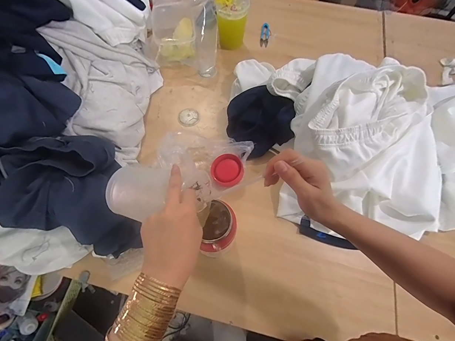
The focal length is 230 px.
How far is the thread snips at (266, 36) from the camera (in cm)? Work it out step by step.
Endpoints: (267, 23), (264, 47)
True size: about 9.2 cm
Size in the image = sqrt((267 - 264)^2 + (47 - 23)^2) = 24 px
Distance = focal length * true size / size in the image = 230 * 9.2 / 24 = 88.2 cm
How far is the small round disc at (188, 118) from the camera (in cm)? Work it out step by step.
Endpoints: (178, 117), (199, 117)
True size: about 6.7 cm
Size in the image = 199 - 178 = 21 px
Distance = focal length * true size / size in the image = 230 * 6.7 / 21 = 73.4 cm
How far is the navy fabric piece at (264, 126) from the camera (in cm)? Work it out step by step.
Endpoints: (260, 85), (259, 157)
True size: about 20.4 cm
Size in the image = sqrt((260 - 259)^2 + (157 - 85)^2) = 72 px
Distance = focal length * true size / size in the image = 230 * 20.4 / 72 = 65.2 cm
